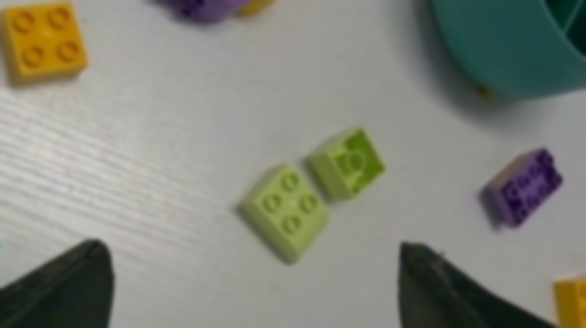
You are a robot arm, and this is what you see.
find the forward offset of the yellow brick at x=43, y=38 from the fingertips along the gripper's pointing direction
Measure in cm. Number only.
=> 15.6
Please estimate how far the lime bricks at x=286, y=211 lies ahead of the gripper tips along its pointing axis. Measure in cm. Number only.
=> 12.9
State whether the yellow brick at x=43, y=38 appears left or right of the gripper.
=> left
